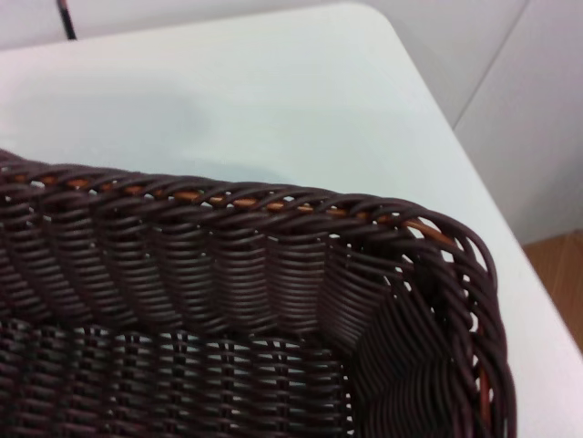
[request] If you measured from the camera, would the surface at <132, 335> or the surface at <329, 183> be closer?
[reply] the surface at <132, 335>
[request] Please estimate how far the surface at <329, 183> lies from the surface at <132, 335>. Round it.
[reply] approx. 0.18 m
